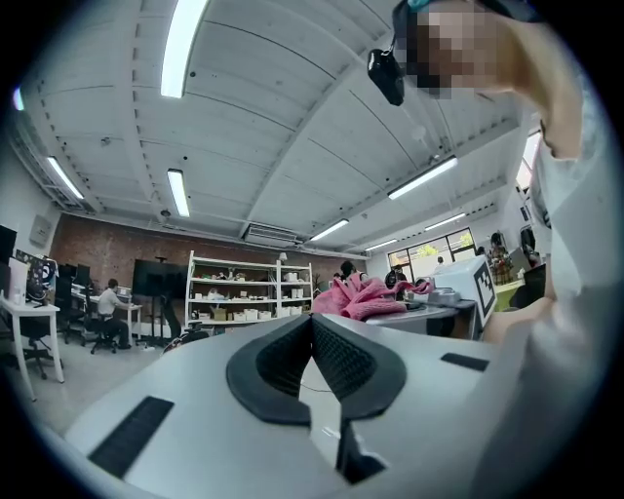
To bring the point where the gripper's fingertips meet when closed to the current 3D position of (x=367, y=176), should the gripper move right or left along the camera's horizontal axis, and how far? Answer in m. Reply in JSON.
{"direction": "right", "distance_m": 0.965}

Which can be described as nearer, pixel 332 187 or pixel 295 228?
pixel 332 187

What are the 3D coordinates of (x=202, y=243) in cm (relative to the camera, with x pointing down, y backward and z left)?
(-11.0, -338.9, 288.3)

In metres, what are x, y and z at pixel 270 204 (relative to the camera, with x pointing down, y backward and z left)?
(-0.901, -2.937, 0.841)

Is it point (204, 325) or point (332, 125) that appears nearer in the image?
point (332, 125)

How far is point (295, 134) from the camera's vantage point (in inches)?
58.69

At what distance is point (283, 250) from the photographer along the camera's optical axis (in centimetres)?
476.3

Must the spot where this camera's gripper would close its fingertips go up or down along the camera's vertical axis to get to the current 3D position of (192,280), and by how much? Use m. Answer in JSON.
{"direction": "down", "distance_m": 0.631}

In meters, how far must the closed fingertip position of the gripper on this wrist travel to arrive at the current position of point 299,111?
1.940

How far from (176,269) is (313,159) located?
3.465 metres

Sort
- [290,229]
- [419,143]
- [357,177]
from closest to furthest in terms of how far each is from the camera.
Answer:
[419,143] → [357,177] → [290,229]

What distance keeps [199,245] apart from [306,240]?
10.187 feet

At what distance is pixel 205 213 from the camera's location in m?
2.908

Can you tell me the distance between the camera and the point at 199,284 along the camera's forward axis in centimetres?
302.4

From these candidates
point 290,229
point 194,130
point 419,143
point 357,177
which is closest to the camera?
point 194,130

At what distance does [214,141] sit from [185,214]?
155.9 cm

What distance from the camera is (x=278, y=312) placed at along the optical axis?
338.7cm

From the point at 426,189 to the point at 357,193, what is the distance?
1.598m

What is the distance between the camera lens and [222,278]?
2.996 meters

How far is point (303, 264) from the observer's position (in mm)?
5041

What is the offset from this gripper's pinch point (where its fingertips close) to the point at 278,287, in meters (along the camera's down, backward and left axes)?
(0.970, -3.456, 0.825)

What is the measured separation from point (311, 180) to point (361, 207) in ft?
4.374

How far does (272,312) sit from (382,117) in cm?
455.8

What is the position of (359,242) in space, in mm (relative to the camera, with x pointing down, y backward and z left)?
(-192, -5335, -1806)

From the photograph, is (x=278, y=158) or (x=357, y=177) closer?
(x=278, y=158)

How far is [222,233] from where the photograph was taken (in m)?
3.983

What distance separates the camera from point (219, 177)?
2.067m
